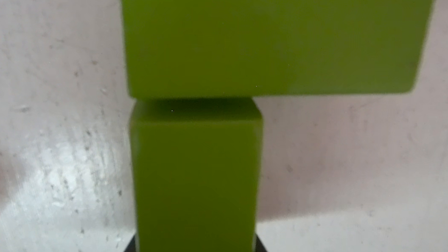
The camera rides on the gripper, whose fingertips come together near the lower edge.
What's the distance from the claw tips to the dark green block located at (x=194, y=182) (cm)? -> approximately 4.1 cm
